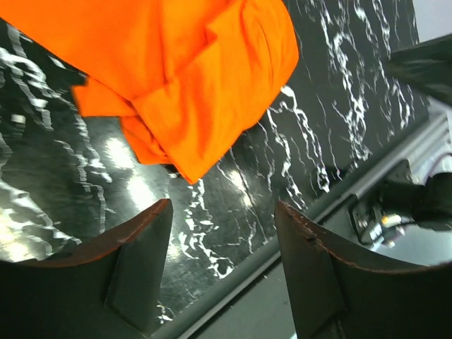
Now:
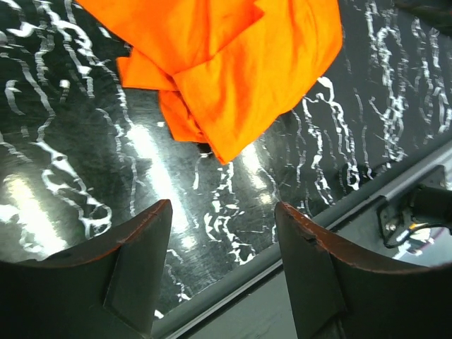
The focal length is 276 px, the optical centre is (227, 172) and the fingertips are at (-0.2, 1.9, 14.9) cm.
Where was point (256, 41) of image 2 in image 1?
[212, 62]
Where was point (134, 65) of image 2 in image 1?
[92, 93]
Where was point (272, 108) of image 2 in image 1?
[235, 125]
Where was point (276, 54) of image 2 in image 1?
[233, 74]
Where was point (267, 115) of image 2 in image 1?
[230, 133]
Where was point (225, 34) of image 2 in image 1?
[181, 57]
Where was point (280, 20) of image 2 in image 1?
[233, 40]
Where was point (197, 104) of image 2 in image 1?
[159, 127]
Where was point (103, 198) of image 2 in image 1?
[71, 230]
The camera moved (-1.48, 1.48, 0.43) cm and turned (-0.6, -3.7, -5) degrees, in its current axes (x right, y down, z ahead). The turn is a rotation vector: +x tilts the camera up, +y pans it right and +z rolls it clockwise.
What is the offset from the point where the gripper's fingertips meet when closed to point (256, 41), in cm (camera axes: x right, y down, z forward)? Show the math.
Same point in image 1: (212, 62)
Lens distortion: small
Corrected for the turn = (212, 62) rotated by (0.6, 3.7, 5) degrees = (240, 59)
Shift in y = 59 - 41 = 18 px
Pixels from centre = 59 - 172 = -113 px
Depth = (focal length × move down - pixels from centre × move ahead) / shift = (276 × 1.48 - (-113) × 0.43) / 18 = (408.48 - (-48.59)) / 18 = 457.07 / 18 = 25.4 cm
Right of the camera = (x - centre x) × depth / focal length = (256 - 227) × 25.4 / 276 = 2.7 cm
Down from the camera = (y - centre y) × depth / focal length = (41 - 172) × 25.4 / 276 = -12.1 cm
From the fingertips = (right, down, depth) - fingertips = (2.7, -12.1, 25.4) - (-0.2, 1.9, 14.9) = (2.9, -14.0, 10.5) cm
Is that point where the fingertips would close? no
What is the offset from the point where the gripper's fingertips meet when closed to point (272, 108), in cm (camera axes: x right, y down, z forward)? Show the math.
Same point in image 1: (235, 125)
Lens distortion: small
Corrected for the turn = (235, 125) rotated by (0.6, 3.7, 5) degrees = (257, 123)
Shift in x = 257 - 272 = -15 px
Pixels from centre = 257 - 227 = 30 px
Depth = (focal length × move right - pixels from centre × move ahead) / shift = (276 × (-1.48) - 30 × 0.43) / (-15) = (-408.48 - 12.9) / (-15) = -421.38 / (-15) = 28.1 cm
Right of the camera = (x - centre x) × depth / focal length = (272 - 227) × 28.1 / 276 = 4.6 cm
Down from the camera = (y - centre y) × depth / focal length = (108 - 172) × 28.1 / 276 = -6.5 cm
From the fingertips = (right, down, depth) - fingertips = (4.6, -6.5, 28.1) - (-0.2, 1.9, 14.9) = (4.8, -8.4, 13.2) cm
Is that point where the fingertips would close? no
